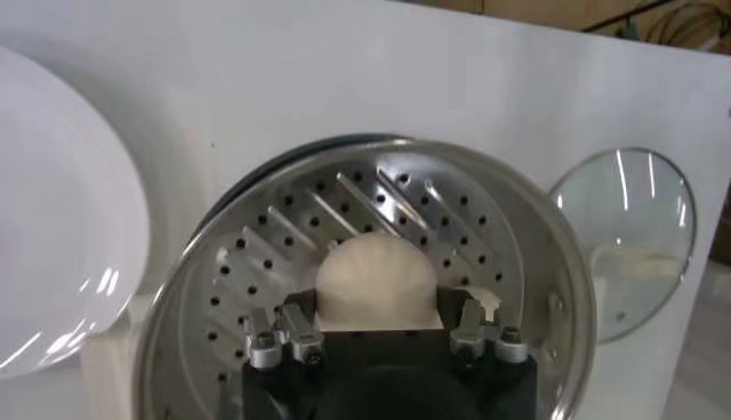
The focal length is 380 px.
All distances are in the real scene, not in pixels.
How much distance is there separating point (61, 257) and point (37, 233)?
31 millimetres

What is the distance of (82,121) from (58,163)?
0.174ft

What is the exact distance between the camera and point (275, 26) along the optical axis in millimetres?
372

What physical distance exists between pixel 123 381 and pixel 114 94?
27.0 centimetres

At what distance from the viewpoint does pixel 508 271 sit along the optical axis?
1.053ft

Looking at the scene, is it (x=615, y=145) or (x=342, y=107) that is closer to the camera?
(x=342, y=107)

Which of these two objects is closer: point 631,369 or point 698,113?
point 698,113

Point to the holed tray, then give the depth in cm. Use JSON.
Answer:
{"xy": [287, 244], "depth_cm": 27.6}

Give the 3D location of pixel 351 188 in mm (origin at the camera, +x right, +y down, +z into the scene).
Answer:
(-12, -20, 276)

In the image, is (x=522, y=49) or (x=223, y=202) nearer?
(x=223, y=202)

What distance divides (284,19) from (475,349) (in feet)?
1.172

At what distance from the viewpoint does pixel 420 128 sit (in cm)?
43.2

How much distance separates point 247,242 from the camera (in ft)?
0.882

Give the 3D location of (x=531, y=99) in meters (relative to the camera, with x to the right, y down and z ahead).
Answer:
(0.199, -0.142, 0.456)

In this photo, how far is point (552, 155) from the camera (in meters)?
0.481

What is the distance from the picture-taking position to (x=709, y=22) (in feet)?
4.317

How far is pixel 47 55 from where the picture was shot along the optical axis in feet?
1.098

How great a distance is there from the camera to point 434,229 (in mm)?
300
